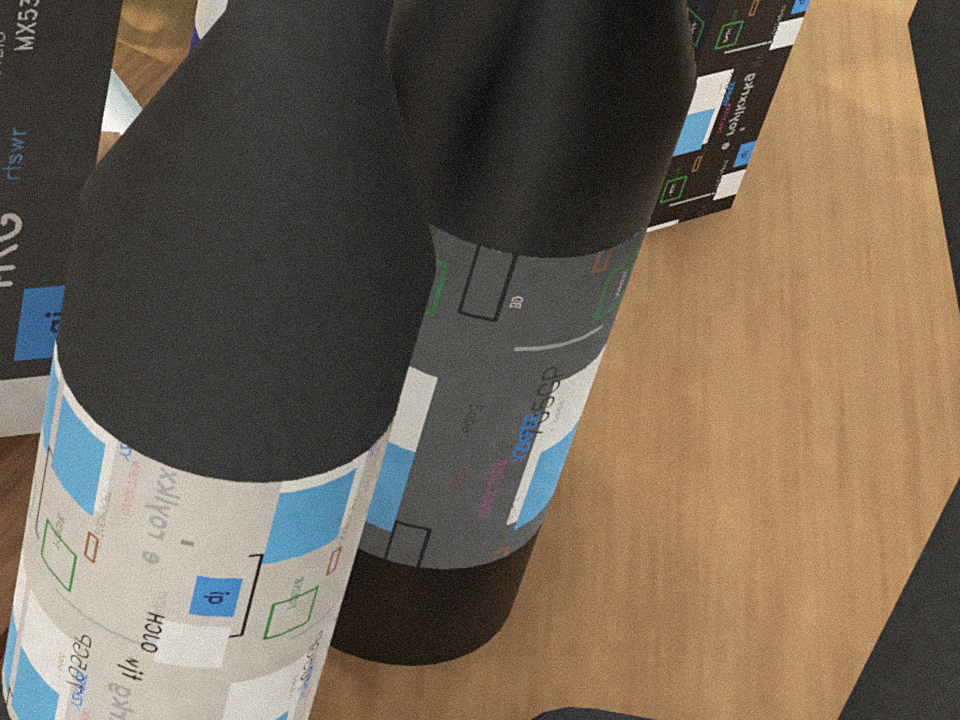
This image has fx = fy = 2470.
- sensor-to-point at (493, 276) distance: 595 mm
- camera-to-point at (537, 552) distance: 734 mm
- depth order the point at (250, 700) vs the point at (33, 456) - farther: The point at (33, 456)
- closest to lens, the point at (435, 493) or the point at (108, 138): The point at (435, 493)
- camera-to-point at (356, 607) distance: 674 mm
